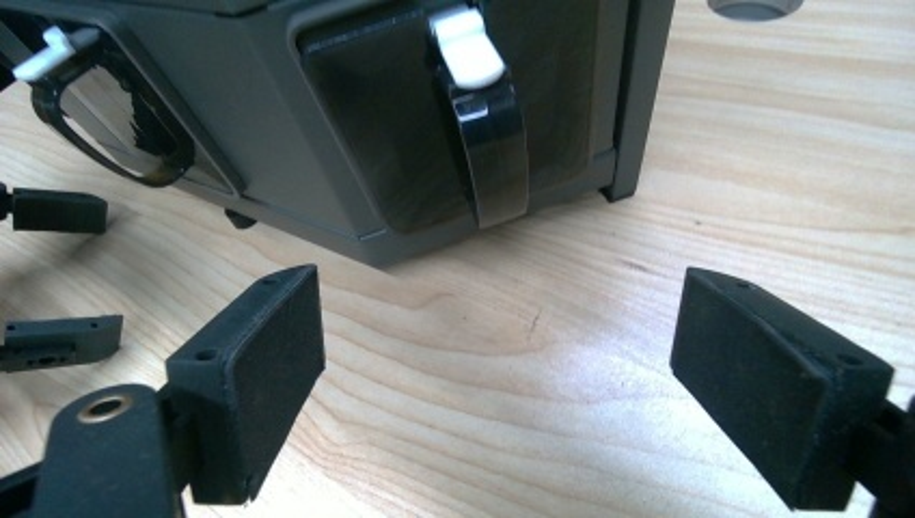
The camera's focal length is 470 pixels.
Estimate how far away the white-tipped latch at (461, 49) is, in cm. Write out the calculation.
Actual span ≈ 1.3 cm
Edge pixels: (442, 59), (489, 37)
Apparent span = sqrt((489 - 442)^2 + (59 - 37)^2) = 52 px
Depth = focal length * actual span / apparent span = 470 * 1.3 / 52 = 11.8 cm
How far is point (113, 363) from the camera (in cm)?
22.3
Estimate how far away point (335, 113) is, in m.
0.135
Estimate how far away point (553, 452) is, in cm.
16.4
